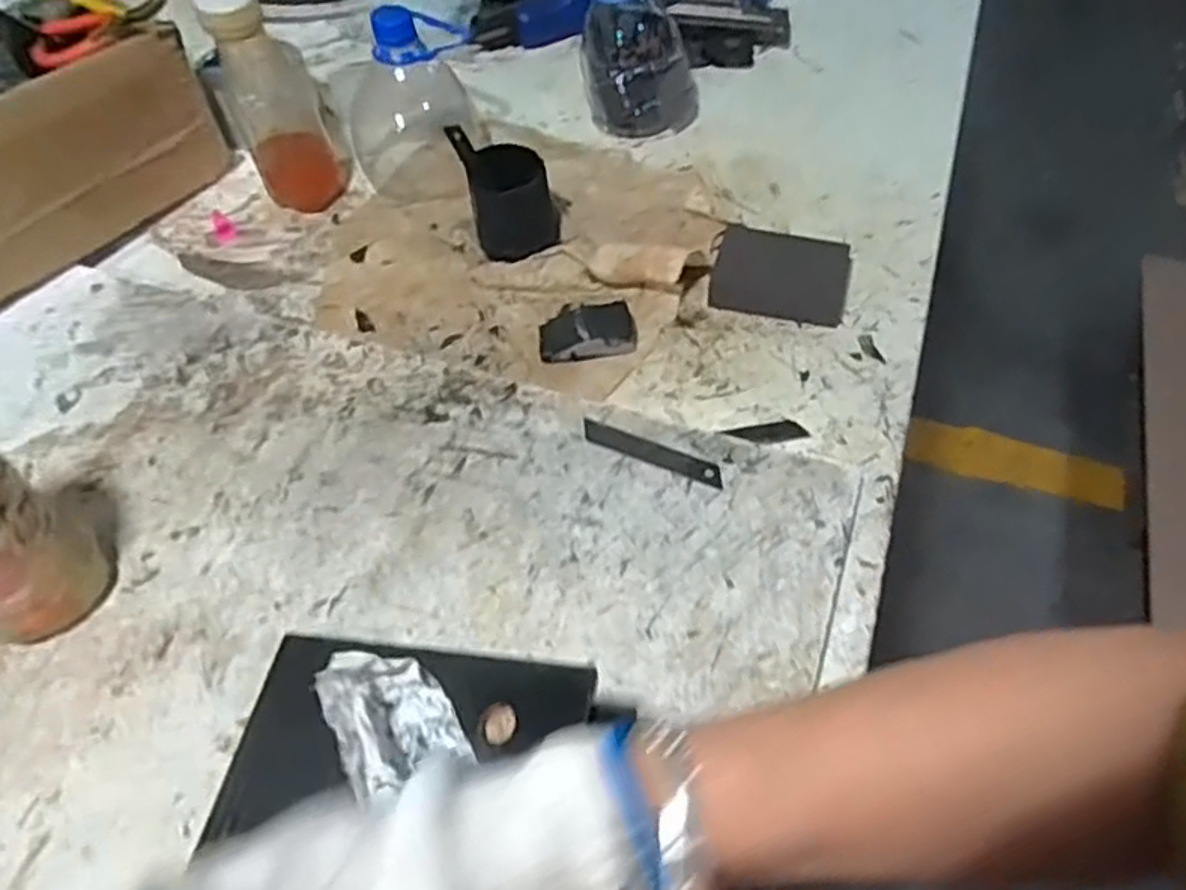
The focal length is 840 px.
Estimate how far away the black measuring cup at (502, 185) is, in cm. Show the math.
Opposite edges: (459, 125), (503, 262)
Real span: about 10.7 cm
Span in pixels = sqrt((503 - 459)^2 + (262 - 125)^2) = 144 px
Distance from the camera = focal length * real span / span in pixels = 840 * 10.7 / 144 = 62.4 cm
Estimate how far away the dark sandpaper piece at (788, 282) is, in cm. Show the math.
Opposite edges: (712, 264), (847, 287)
Real span: about 10.4 cm
Span in pixels = sqrt((847 - 712)^2 + (287 - 264)^2) = 137 px
Distance from the camera = focal length * real span / span in pixels = 840 * 10.4 / 137 = 63.8 cm
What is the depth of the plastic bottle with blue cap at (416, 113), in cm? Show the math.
Opposite edges: (404, 6), (406, 200)
Real span: about 15.3 cm
Span in pixels = sqrt((406 - 404)^2 + (200 - 6)^2) = 194 px
Distance from the camera = focal length * real span / span in pixels = 840 * 15.3 / 194 = 66.2 cm
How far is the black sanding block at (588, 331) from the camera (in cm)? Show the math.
Opposite edges: (538, 338), (636, 327)
Real span: about 7.0 cm
Span in pixels = sqrt((636 - 538)^2 + (338 - 327)^2) = 99 px
Distance from the camera = focal length * real span / span in pixels = 840 * 7.0 / 99 = 59.4 cm
